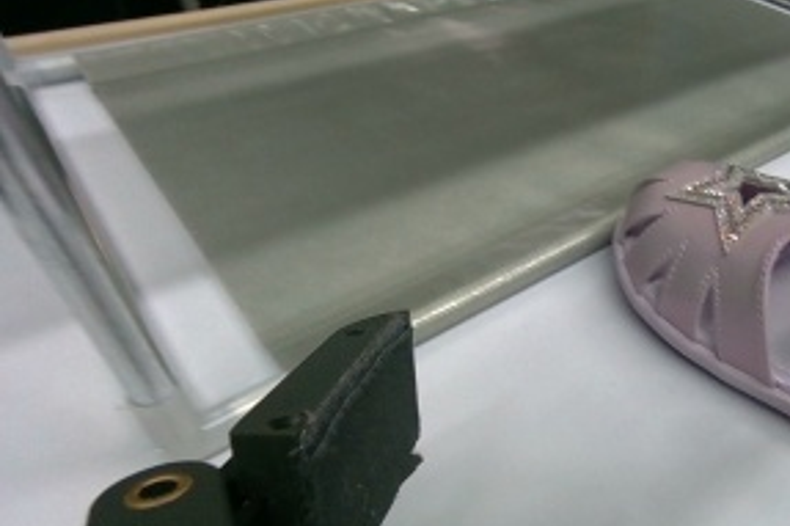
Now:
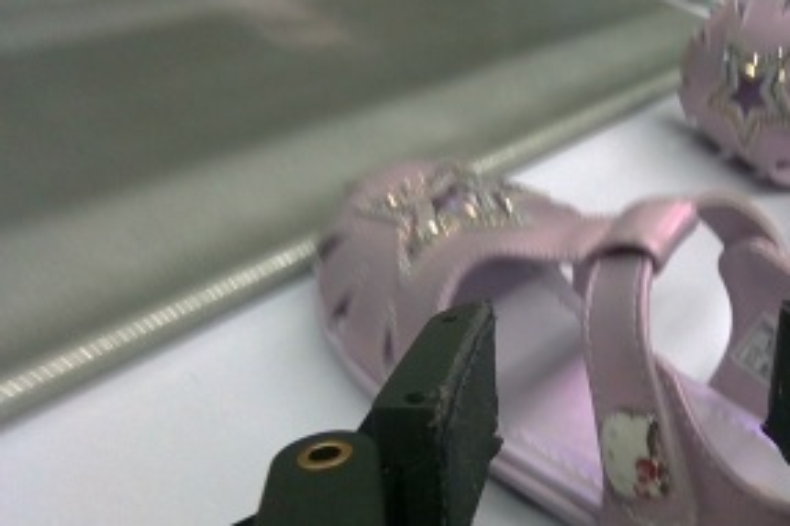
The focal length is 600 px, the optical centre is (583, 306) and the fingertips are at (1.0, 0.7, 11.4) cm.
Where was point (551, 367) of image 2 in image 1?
out of view
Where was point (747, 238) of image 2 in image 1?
out of view
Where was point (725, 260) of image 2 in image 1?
out of view
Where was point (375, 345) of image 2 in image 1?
[694, 304]
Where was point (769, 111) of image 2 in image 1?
out of view
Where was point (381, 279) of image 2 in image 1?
[701, 249]
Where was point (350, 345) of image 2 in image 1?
[660, 305]
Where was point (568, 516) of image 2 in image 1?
out of view
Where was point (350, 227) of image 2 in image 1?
[663, 208]
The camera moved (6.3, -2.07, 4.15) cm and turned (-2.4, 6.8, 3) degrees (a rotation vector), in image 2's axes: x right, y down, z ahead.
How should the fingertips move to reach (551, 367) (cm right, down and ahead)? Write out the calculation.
Match in image 1: out of view, so can't triangulate
Estimated depth ≈ 16.9 cm
Right of the camera = (x − centre x) × depth ÷ focal length = (551 − 583) × 16.9 ÷ 600 = -0.9 cm
Down from the camera = (y − centre y) × depth ÷ focal length = (367 − 306) × 16.9 ÷ 600 = 1.7 cm
From the fingertips = (right, down, depth) − fingertips = (-0.9, 1.7, 16.9) − (1.0, 0.7, 11.4) = (-1.9, 1.0, 5.5) cm
Is that point where the fingertips would close? no
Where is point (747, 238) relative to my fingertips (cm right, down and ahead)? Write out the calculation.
Match in image 1: out of view, so can't triangulate
Estimated depth ≈ 12.9 cm
Right of the camera = (x − centre x) × depth ÷ focal length = (747 − 583) × 12.9 ÷ 600 = 3.5 cm
Down from the camera = (y − centre y) × depth ÷ focal length = (238 − 306) × 12.9 ÷ 600 = -1.5 cm
From the fingertips = (right, down, depth) − fingertips = (3.5, -1.5, 12.9) − (1.0, 0.7, 11.4) = (2.5, -2.2, 1.5) cm
Is that point where the fingertips would close? no
